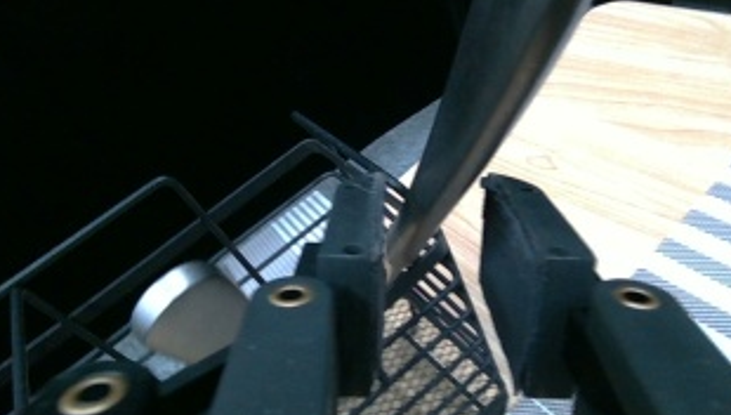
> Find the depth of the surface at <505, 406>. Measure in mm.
About 209 mm.
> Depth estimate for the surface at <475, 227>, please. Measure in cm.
About 30.3 cm.
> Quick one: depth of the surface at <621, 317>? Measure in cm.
About 6.7 cm.
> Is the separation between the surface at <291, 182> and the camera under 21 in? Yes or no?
No.
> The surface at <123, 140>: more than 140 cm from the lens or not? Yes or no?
No.
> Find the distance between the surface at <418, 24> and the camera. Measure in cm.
About 114.8 cm.
